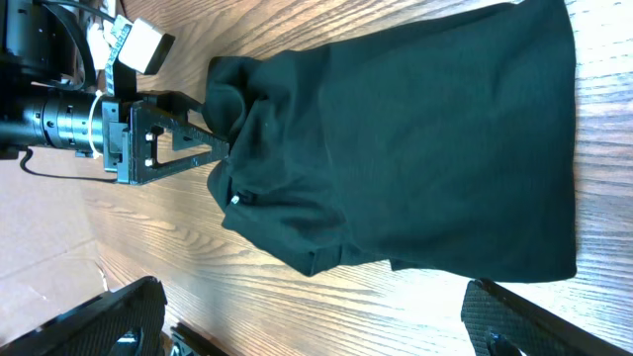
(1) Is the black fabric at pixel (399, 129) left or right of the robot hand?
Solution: Right
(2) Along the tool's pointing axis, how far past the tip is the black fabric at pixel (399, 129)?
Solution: 14.7 cm
